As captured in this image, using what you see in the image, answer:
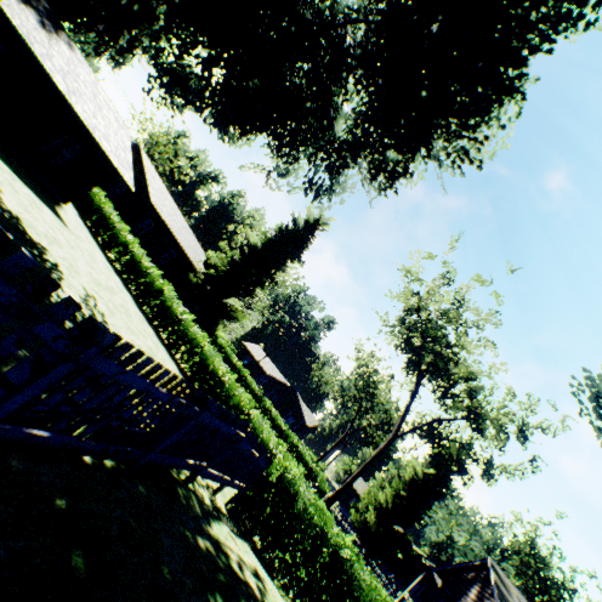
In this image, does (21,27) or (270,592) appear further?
(21,27)

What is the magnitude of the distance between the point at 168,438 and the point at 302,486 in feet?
25.4

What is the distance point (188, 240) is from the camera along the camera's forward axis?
42.0 m

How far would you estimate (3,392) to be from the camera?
2611mm

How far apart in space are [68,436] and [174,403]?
107 centimetres

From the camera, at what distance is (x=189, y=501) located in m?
5.94

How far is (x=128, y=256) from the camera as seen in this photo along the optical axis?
25.0m

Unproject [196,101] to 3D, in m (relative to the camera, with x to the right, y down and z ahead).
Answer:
(-5.52, -10.54, 20.51)

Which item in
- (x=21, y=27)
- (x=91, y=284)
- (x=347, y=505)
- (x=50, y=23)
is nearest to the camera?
(x=91, y=284)

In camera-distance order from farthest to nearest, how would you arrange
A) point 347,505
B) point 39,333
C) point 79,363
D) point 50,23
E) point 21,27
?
point 347,505 > point 50,23 > point 21,27 > point 79,363 > point 39,333

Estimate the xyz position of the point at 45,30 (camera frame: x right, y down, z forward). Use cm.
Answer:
(-1213, -1284, 1855)

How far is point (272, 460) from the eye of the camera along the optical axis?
11174 mm

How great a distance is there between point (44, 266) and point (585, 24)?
48.9 feet

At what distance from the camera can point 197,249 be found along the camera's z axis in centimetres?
4560

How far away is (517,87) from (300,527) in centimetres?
1708

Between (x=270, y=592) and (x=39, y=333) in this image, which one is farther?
(x=270, y=592)

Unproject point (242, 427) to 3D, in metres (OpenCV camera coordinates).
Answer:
(-1.04, 2.25, 6.93)

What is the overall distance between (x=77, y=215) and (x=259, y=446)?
71.6 feet

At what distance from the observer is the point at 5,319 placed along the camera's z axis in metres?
2.46

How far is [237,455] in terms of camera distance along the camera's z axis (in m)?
8.12

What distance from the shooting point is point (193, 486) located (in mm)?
8299

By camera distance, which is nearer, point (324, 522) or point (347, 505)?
point (324, 522)

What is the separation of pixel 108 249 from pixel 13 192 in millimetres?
10732
